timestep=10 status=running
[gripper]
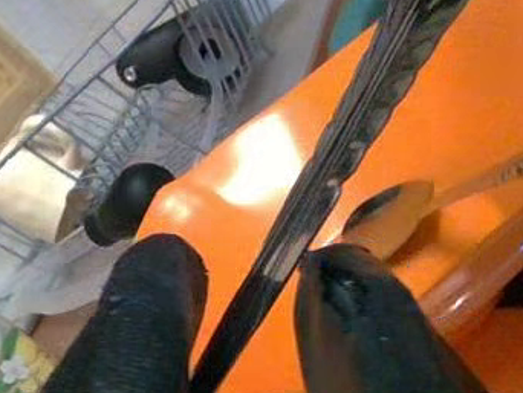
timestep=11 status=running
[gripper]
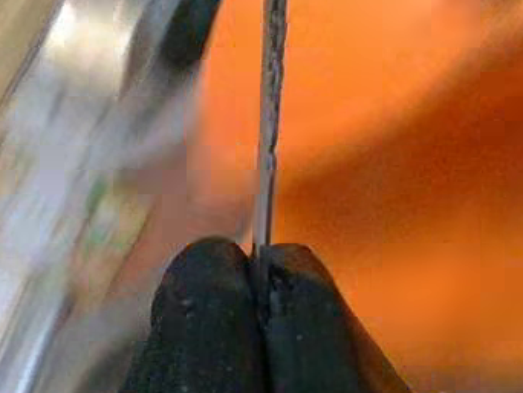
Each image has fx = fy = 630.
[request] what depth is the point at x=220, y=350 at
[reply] 2.6 inches.
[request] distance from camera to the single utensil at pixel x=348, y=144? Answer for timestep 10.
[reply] 3.5 inches.
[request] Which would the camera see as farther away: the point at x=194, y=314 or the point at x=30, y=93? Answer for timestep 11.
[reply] The point at x=30, y=93.
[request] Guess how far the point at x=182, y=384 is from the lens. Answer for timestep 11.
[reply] 2.4 inches.
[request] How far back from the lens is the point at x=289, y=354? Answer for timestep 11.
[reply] 2.7 inches.
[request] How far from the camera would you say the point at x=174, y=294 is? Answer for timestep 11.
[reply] 3.0 inches.
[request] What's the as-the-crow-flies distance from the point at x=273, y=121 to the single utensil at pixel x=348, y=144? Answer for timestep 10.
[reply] 8.3 inches.
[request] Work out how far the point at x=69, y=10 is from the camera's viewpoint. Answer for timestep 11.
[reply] 19.1 inches.
